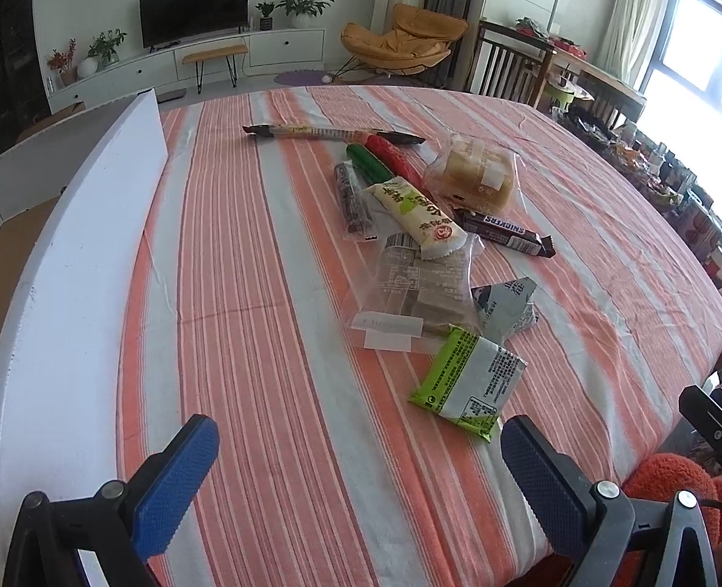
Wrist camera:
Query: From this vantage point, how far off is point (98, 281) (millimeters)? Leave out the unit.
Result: 166
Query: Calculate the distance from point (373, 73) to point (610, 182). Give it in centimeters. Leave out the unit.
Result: 212.5
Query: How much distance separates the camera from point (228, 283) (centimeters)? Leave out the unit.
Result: 23.2
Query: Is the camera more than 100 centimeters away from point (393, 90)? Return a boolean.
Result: false
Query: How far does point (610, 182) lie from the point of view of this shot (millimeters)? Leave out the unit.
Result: 476
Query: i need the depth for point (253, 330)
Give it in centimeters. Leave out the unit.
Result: 21.0
